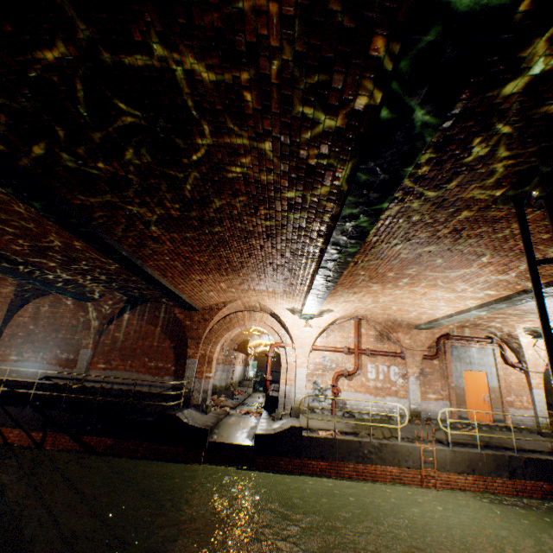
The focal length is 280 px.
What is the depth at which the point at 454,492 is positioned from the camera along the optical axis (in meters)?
9.10

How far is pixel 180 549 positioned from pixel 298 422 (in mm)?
5328

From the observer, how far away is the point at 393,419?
1191 centimetres

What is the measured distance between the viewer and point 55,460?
9680mm

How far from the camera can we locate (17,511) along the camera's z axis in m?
9.21

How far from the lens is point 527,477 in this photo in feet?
30.6

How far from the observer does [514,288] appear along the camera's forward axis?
265 inches

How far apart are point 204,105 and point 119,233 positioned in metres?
3.78

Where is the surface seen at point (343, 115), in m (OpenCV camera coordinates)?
(0.65, -1.57, 2.70)

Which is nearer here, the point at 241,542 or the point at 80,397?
the point at 241,542

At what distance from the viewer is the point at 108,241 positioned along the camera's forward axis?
573cm

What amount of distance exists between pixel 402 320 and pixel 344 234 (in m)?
8.91

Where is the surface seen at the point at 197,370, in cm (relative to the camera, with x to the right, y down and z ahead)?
(-361, 428, 1262)

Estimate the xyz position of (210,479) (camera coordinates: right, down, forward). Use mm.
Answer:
(-2297, 7072, 9609)

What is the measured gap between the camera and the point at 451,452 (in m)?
9.58

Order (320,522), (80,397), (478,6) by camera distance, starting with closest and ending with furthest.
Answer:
(478,6), (320,522), (80,397)

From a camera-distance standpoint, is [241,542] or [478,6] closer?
[478,6]

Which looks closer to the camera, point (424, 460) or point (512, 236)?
point (512, 236)

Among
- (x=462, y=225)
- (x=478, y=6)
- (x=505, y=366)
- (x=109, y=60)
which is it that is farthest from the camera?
(x=505, y=366)

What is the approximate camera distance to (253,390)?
27.4m

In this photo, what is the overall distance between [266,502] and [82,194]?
1044cm

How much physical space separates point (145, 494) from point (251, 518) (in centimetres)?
366

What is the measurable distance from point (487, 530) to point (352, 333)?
25.1 feet
